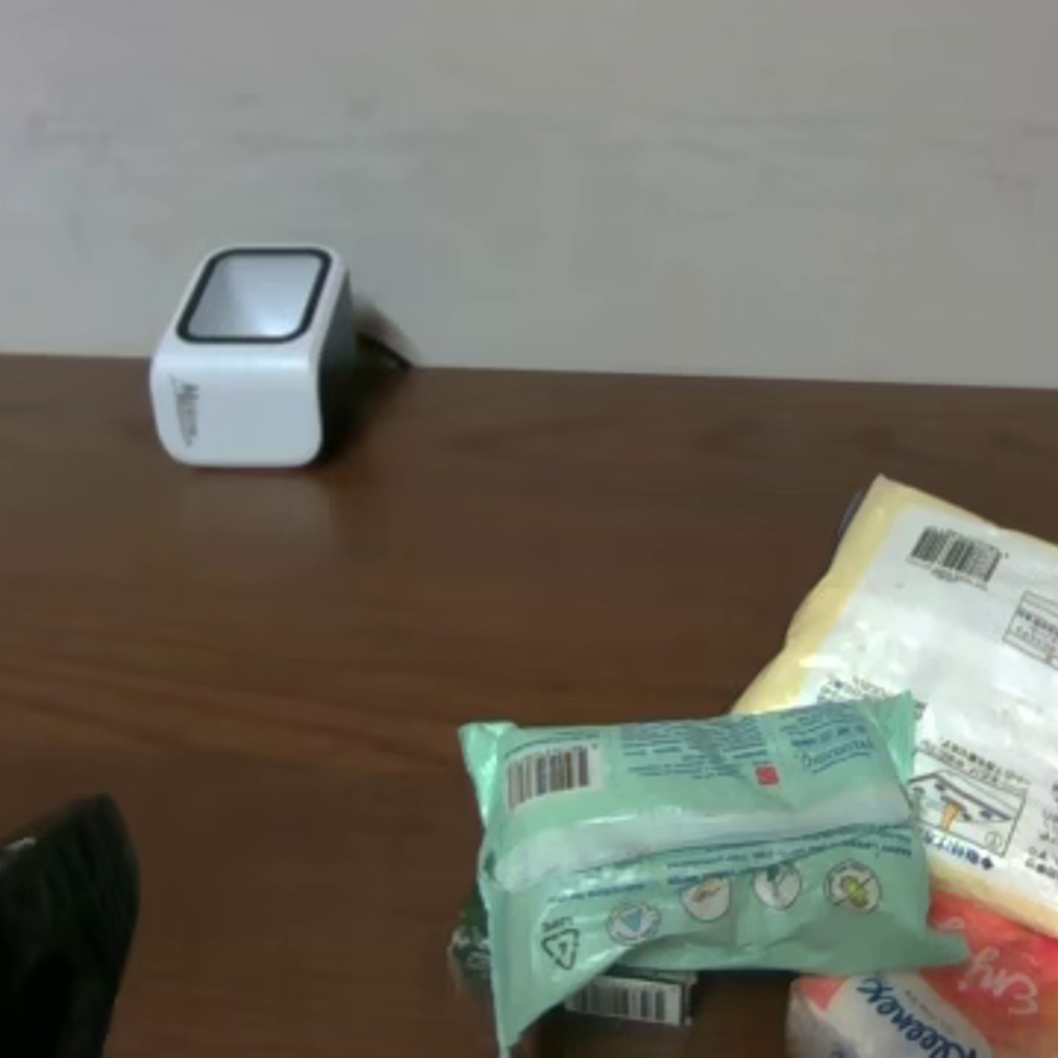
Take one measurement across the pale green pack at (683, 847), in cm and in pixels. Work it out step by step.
Physical size ≈ 10.8 cm
Edge pixels: (481, 887), (908, 804)
Size in pixels = √((908 − 481)² + (887 − 804)²) = 435 px
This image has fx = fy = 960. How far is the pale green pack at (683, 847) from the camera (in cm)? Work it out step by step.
Depth = focal length × physical size ÷ size in pixels = 960 × 10.8 ÷ 435 = 23.8 cm
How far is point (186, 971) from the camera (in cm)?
26.5
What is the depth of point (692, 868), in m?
0.23
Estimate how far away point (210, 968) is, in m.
0.27
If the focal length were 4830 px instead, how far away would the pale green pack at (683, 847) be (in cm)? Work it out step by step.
Depth = focal length × physical size ÷ size in pixels = 4830 × 10.8 ÷ 435 = 119.9 cm
